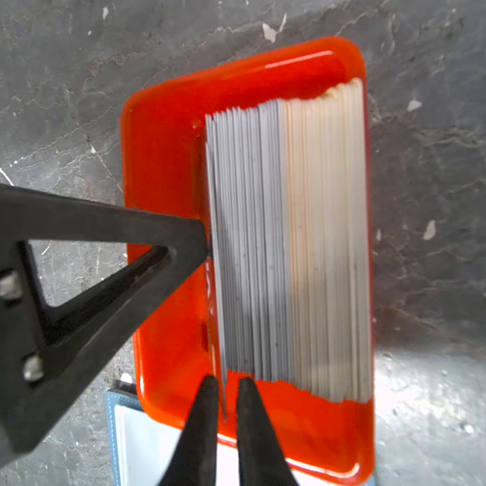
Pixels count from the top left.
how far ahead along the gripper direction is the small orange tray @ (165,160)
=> 0.074 meters
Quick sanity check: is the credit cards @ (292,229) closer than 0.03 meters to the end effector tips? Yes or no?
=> no
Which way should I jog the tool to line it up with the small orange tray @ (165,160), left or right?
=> left
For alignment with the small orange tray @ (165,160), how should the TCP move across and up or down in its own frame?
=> left: 0.027 meters, up: 0.048 meters
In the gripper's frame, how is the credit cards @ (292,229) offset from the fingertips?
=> right: 0.021 meters, up: 0.043 meters, forward: 0.021 meters
